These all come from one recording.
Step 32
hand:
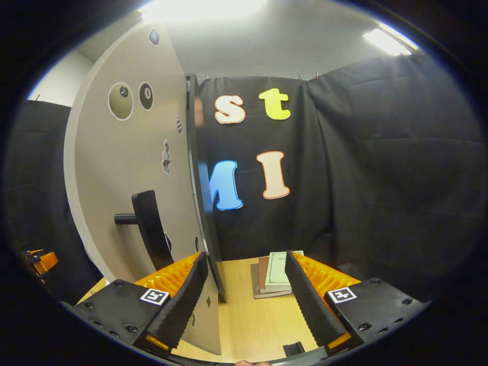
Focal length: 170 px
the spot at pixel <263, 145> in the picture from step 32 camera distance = 953mm
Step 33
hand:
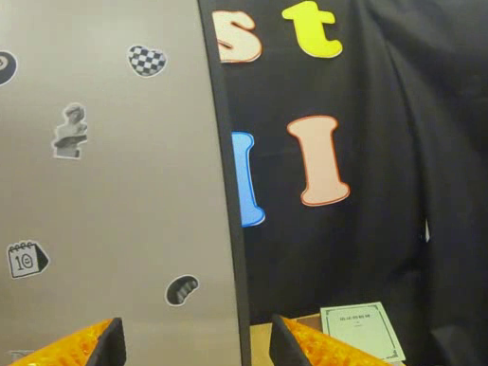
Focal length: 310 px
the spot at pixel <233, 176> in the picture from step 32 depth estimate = 892mm
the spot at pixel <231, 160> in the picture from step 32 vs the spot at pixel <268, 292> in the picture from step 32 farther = The spot at pixel <231, 160> in the picture from step 32
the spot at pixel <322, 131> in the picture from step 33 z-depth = 955mm
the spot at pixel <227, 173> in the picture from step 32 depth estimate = 882mm
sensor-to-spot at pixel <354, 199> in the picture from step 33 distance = 981mm
